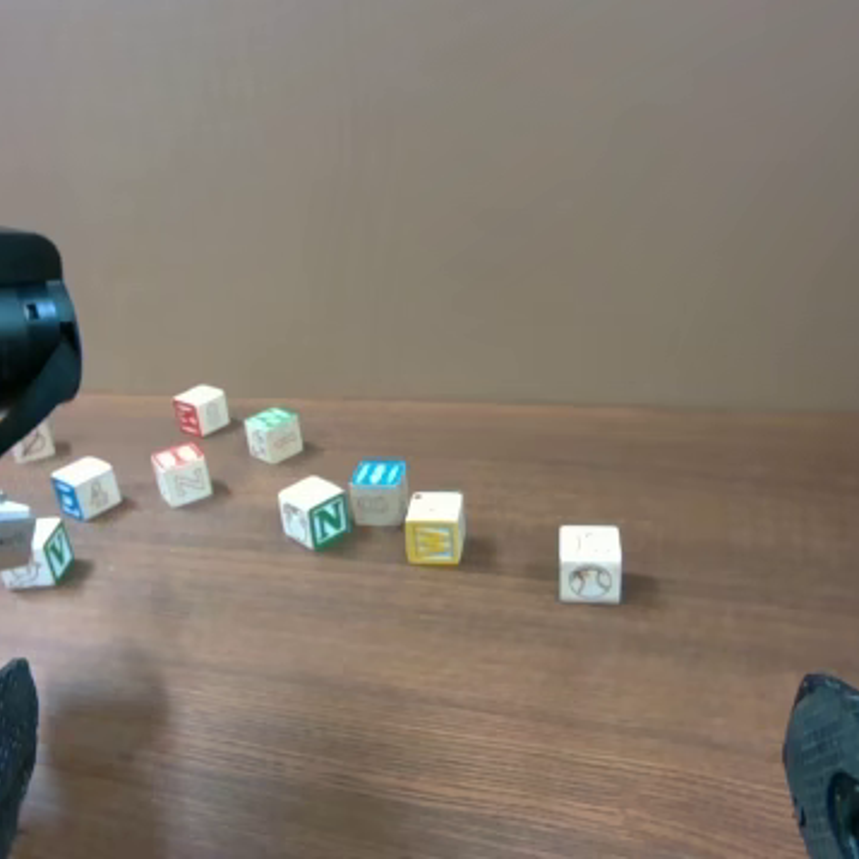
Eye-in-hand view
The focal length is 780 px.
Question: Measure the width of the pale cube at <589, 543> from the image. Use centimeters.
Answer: 3.0 centimeters

